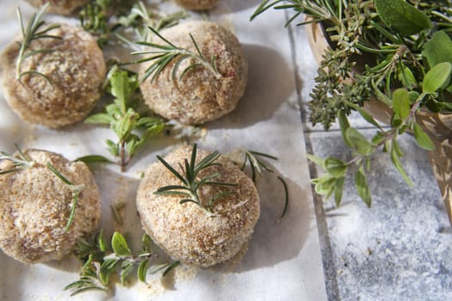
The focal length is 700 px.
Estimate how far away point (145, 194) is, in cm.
39.2
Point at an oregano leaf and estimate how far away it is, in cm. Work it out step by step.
Position in the image: (422, 138)
Opposite edges: (413, 123), (431, 150)
Span in pixels = √((431 - 413)² + (150 - 123)²) = 32 px
Physical span ≈ 1.5 cm
Distance = focal length × physical span / span in pixels = 700 × 1.5 / 32 = 32.8 cm
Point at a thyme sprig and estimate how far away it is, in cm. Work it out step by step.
Position in the image: (114, 263)
Opposite edges: (65, 287), (178, 261)
Span in pixels = √((178 - 65)² + (287 - 261)²) = 116 px
Physical span ≈ 6.5 cm
Distance = focal length × physical span / span in pixels = 700 × 6.5 / 116 = 39.2 cm
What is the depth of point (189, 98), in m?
0.408
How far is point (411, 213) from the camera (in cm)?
41.5
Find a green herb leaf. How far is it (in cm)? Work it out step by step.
Position in the image: (399, 165)
Opposite edges: (393, 141), (410, 186)
Span in pixels = √((410 - 393)² + (186 - 141)²) = 48 px
Physical span ≈ 2.2 cm
Distance = focal length × physical span / span in pixels = 700 × 2.2 / 48 = 32.1 cm
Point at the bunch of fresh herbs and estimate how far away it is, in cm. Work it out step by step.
Position in the image: (126, 117)
Opposite edges: (116, 66), (124, 169)
Span in pixels = √((124 - 116)² + (169 - 66)²) = 103 px
Physical span ≈ 6.2 cm
Distance = focal length × physical span / span in pixels = 700 × 6.2 / 103 = 42.1 cm
